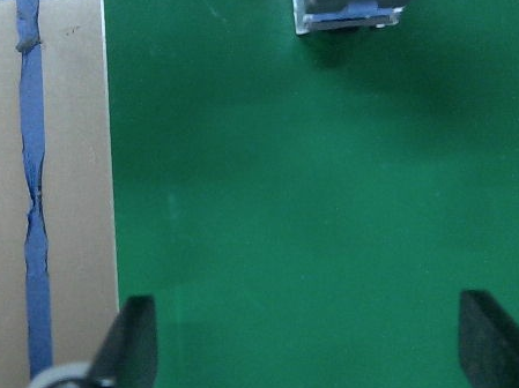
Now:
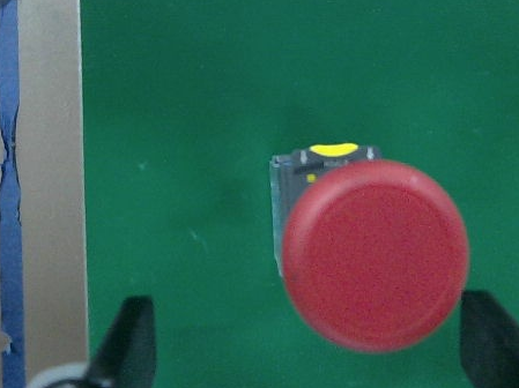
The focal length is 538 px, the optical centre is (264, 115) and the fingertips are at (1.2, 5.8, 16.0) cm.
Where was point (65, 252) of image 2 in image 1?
[95, 305]
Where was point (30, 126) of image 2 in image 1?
[57, 173]
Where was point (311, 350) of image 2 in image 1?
out of view
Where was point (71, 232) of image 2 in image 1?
[101, 283]
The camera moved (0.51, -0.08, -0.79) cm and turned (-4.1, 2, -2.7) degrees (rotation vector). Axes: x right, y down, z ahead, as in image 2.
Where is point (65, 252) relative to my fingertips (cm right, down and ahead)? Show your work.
Same point in image 1: (95, 305)
Lens distortion: small
With the camera's turn undone = (95, 305) rotated by (4.1, -2, 2.7) degrees = (70, 256)
Disparity in x = 70 - 65 = 5 px, too small to triangulate
Depth ≈ 24.0 cm
Right of the camera = (x - centre x) × depth / focal length = (65 - 264) × 24.0 / 538 = -8.9 cm
Down from the camera = (y - centre y) × depth / focal length = (252 - 115) × 24.0 / 538 = 6.1 cm
From the fingertips = (right, down, depth) - fingertips = (-8.9, 6.1, 24.0) - (1.2, 5.8, 16.0) = (-10.1, 0.3, 8.0) cm
Between the fingers? no
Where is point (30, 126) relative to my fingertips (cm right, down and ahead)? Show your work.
Same point in image 1: (57, 173)
Lens distortion: small
With the camera's turn undone = (57, 173) rotated by (4.1, -2, 2.7) degrees = (35, 125)
Disparity in x = 35 - 30 = 5 px, too small to triangulate
Depth ≈ 23.9 cm
Right of the camera = (x - centre x) × depth / focal length = (30 - 264) × 23.9 / 538 = -10.4 cm
Down from the camera = (y - centre y) × depth / focal length = (126 - 115) × 23.9 / 538 = 0.5 cm
From the fingertips = (right, down, depth) - fingertips = (-10.4, 0.5, 23.9) - (1.2, 5.8, 16.0) = (-11.6, -5.3, 7.9) cm
Between the fingers? no
